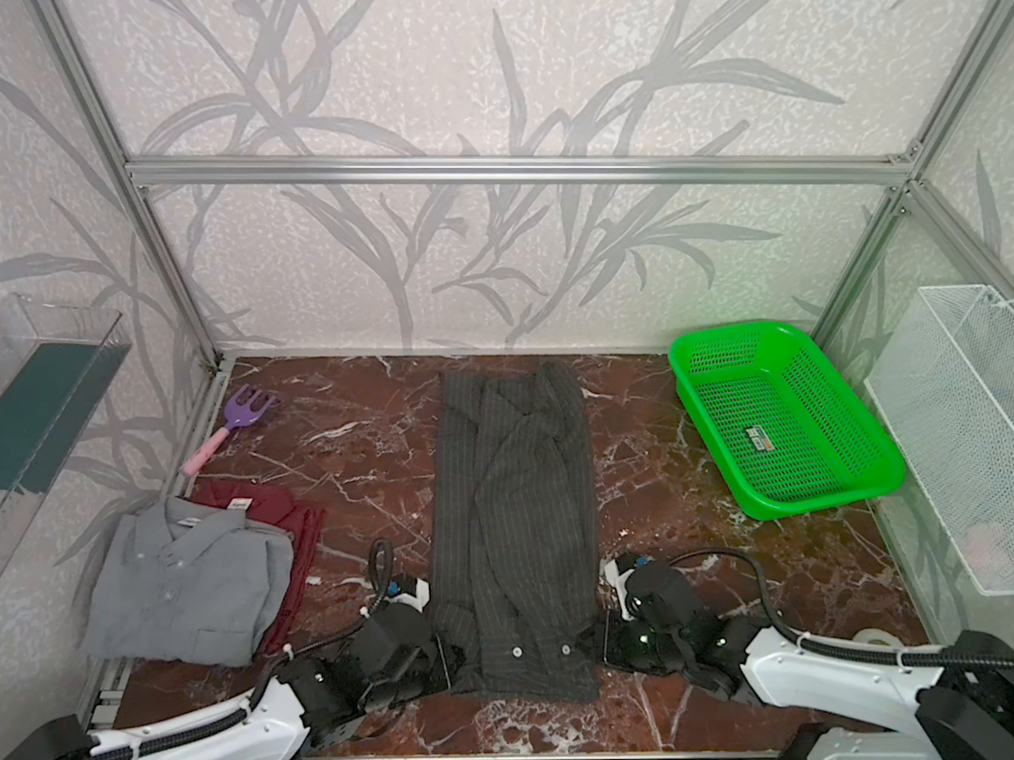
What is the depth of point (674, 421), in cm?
115.2
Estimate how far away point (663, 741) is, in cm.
80.9
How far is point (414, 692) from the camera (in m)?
0.734
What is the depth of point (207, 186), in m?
1.014
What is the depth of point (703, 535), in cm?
100.0
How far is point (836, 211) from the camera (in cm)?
105.8
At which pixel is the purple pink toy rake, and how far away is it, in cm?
(245, 412), 114.2 cm
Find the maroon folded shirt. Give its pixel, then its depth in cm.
(210, 491), 102.5 cm
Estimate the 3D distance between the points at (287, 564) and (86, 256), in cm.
53.7
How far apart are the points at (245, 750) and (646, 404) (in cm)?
87.3
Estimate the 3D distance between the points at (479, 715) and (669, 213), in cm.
83.2
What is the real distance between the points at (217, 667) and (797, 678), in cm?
71.7
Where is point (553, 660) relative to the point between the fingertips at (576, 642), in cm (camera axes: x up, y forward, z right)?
-2.4, -0.6, -3.1
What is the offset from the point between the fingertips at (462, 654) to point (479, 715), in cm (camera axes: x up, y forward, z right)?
-7.2, -1.9, 2.3
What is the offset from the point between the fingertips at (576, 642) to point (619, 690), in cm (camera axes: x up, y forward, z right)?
-5.6, -2.3, 5.5
